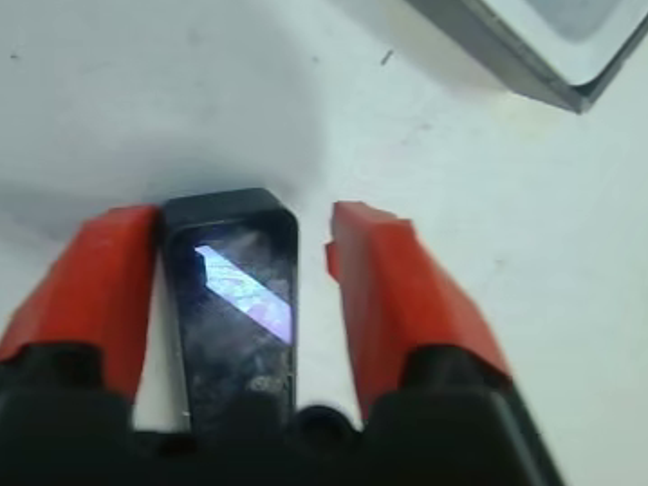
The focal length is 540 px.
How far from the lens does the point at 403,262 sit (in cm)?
9.3

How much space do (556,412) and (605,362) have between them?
0.080 ft

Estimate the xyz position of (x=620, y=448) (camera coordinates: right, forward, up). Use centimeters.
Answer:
(12.0, 23.7, -8.5)

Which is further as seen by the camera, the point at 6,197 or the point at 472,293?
the point at 472,293

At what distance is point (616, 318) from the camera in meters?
0.19

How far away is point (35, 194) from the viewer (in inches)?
3.95

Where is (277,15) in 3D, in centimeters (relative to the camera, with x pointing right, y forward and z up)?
(-0.9, 10.4, 4.3)

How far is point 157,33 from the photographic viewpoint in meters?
0.10

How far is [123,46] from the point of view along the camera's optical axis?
9.5 centimetres

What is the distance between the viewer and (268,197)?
0.372 ft

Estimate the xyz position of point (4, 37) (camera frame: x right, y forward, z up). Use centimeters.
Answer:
(-5.5, 8.7, 3.6)

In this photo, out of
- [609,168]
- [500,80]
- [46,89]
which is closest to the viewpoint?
[46,89]

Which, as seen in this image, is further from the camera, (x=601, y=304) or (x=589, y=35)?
(x=601, y=304)

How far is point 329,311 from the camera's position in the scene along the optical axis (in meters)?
0.14

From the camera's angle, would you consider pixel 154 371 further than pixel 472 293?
No

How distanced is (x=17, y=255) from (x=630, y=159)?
0.16 meters

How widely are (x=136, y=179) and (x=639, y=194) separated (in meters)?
0.14

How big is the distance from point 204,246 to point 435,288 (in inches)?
1.70

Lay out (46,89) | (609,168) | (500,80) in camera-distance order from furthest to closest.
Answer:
(609,168), (500,80), (46,89)

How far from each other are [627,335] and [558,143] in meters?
0.09

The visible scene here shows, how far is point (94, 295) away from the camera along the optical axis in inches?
3.03

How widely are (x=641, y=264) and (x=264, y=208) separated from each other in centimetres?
13.4

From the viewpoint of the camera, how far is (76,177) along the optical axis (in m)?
0.10
